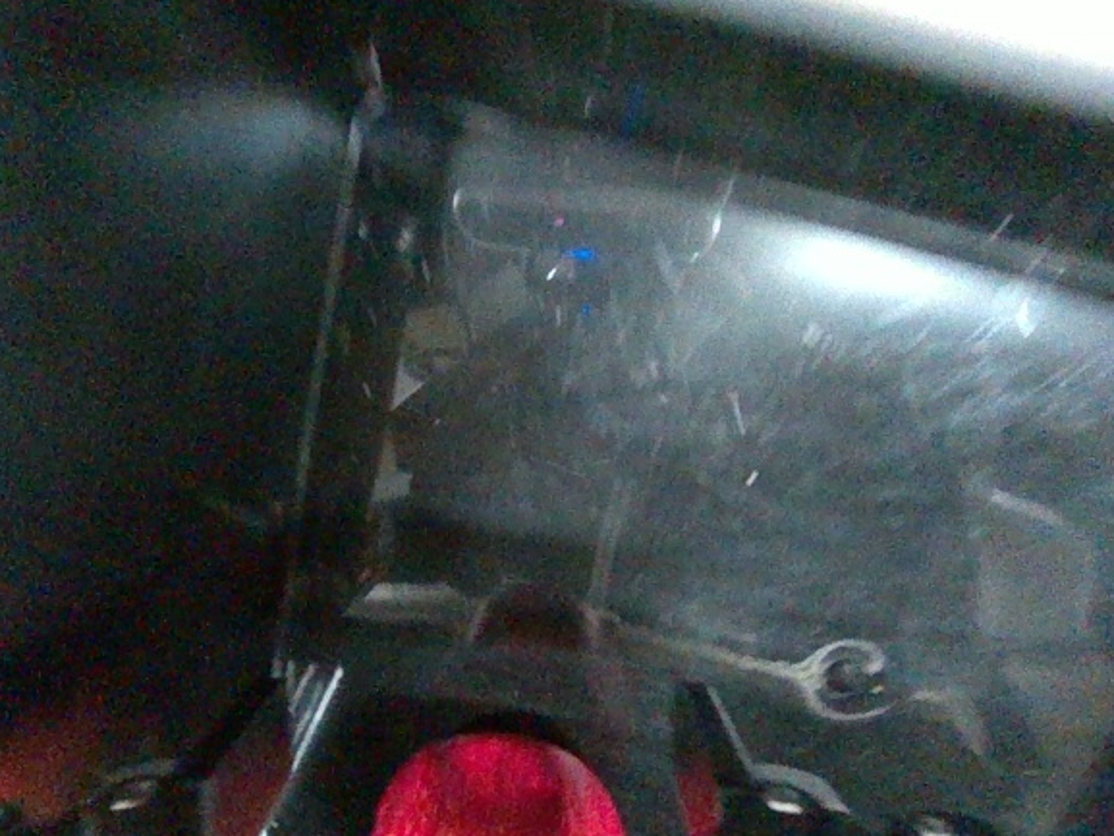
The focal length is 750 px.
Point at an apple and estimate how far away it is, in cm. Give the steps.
Pixel: (502, 829)
Edges: (375, 817), (620, 817)
Span in the image = 620 - 375 = 245 px
Physical span: about 6.0 cm
Distance from the camera = focal length * physical span / span in the image = 750 * 6.0 / 245 = 18.4 cm
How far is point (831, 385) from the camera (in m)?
0.172
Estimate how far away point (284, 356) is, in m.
0.167
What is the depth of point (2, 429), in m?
0.096
